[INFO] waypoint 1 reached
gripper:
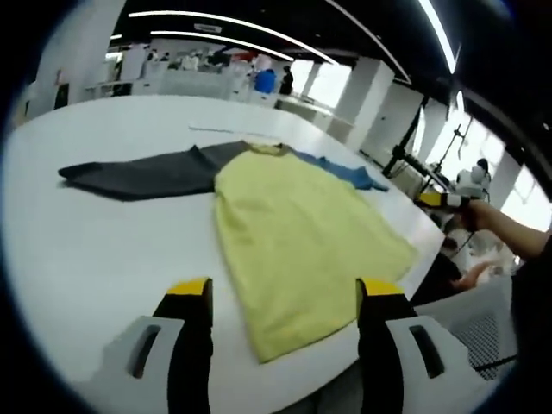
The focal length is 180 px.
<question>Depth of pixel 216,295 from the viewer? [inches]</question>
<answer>5.7 in</answer>
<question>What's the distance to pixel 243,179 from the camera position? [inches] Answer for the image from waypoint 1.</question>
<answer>12.1 in</answer>
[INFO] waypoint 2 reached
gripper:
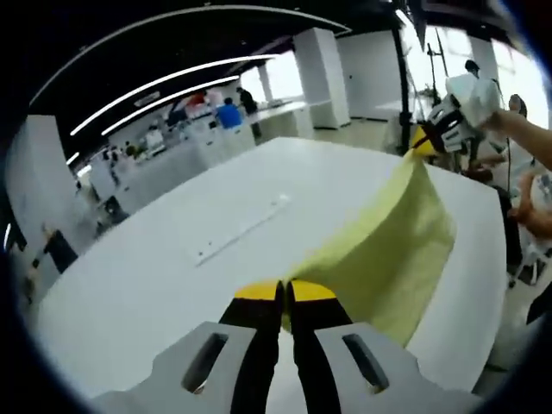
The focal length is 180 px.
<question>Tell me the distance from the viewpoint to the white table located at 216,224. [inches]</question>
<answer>18.6 in</answer>
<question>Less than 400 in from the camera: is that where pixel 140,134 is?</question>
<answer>yep</answer>
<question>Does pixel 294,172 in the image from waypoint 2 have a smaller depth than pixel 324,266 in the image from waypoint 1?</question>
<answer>nope</answer>
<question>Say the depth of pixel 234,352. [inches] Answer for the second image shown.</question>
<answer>1.8 in</answer>
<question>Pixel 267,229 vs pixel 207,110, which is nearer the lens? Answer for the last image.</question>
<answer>pixel 267,229</answer>
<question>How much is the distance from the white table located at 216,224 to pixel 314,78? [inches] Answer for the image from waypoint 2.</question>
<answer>168.5 in</answer>
